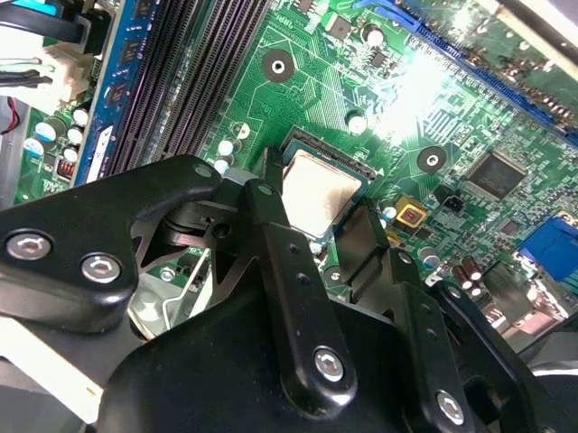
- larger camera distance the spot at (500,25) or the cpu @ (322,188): the cpu @ (322,188)
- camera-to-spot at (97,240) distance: 7 centimetres
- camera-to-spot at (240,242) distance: 10 centimetres
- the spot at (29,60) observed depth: 11 centimetres
